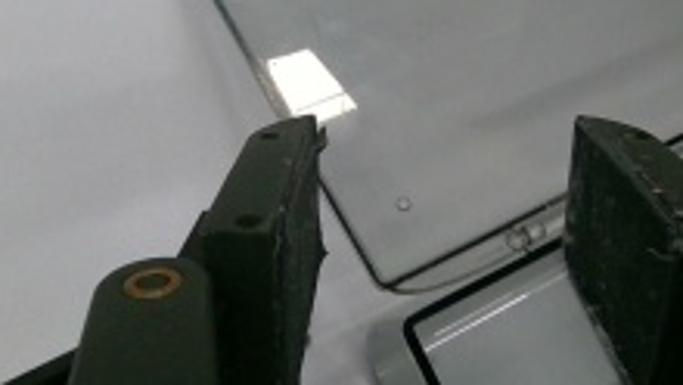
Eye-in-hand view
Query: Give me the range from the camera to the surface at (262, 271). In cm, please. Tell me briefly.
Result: The camera is separated from the surface at (262, 271) by 7.6 centimetres.
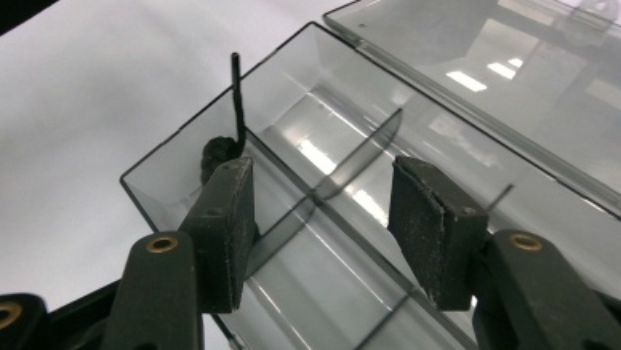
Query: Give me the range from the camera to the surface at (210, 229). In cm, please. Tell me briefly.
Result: The camera is separated from the surface at (210, 229) by 7.1 centimetres.
